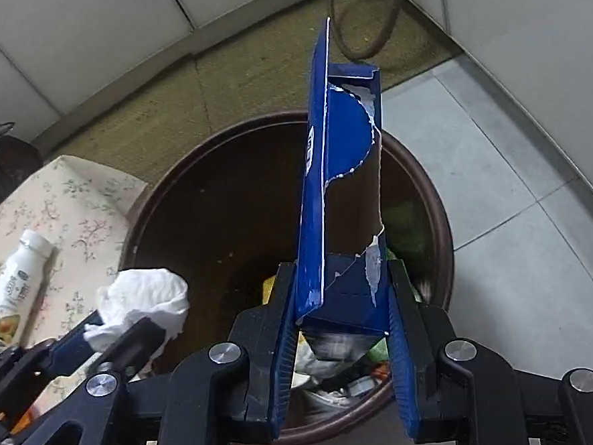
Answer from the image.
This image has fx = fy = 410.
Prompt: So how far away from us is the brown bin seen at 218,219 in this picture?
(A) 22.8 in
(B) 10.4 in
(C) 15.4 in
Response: (C) 15.4 in

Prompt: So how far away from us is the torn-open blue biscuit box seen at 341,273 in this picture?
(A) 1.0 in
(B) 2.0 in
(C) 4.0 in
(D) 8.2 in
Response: (C) 4.0 in

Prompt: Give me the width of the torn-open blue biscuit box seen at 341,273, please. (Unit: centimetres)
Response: 2.1 cm

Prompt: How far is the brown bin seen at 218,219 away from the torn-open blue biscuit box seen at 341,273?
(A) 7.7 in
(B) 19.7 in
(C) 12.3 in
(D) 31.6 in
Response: (C) 12.3 in

